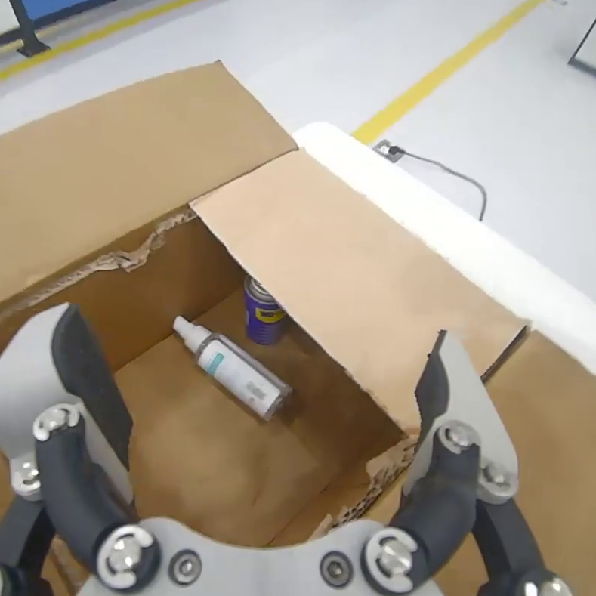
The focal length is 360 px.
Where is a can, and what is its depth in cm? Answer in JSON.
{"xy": [264, 313], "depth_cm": 32.5}
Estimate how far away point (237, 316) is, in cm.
40.8
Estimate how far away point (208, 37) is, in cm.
198.1
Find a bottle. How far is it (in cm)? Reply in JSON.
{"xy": [231, 369], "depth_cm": 33.9}
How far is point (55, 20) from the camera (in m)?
1.852
